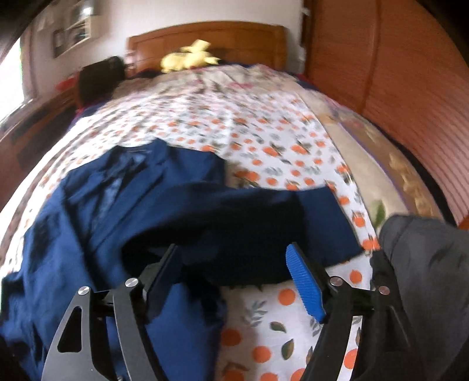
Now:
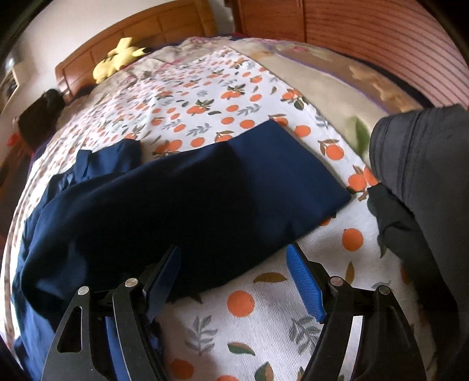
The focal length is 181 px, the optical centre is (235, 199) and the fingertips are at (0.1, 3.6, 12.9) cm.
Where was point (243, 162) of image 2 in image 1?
[305, 211]
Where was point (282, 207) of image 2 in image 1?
[322, 246]
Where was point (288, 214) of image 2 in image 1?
[323, 251]
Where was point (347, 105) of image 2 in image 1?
[378, 189]
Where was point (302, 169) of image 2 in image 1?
[339, 227]
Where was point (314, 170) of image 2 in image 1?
[344, 229]
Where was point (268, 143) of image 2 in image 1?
[322, 203]
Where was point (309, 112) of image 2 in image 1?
[352, 188]
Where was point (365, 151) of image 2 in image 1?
[379, 226]
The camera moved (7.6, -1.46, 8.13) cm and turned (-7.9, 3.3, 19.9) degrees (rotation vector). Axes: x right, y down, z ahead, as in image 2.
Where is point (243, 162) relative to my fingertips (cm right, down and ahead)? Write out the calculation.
Same point in image 1: (305, 211)
Lens distortion: too large to triangulate
Estimated depth ≈ 17.8 cm
Right of the camera = (x − centre x) × depth / focal length = (243 − 235) × 17.8 / 181 = 0.8 cm
Down from the camera = (y − centre y) × depth / focal length = (162 − 199) × 17.8 / 181 = -3.6 cm
Offset = (right, down, depth) − fingertips = (0.8, -3.6, 17.8) − (0.1, 3.6, 12.9) = (0.7, -7.2, 4.9) cm
Between the fingers? no
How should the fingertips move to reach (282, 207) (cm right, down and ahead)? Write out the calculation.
Same point in image 1: (322, 246)
Lens distortion: too large to triangulate
Estimated depth ≈ 14.8 cm
Right of the camera ≈ 4.0 cm
Down from the camera ≈ 0.7 cm
Offset = (right, down, depth) − fingertips = (4.0, 0.7, 14.8) − (0.1, 3.6, 12.9) = (3.9, -2.9, 1.9) cm
Between the fingers? no
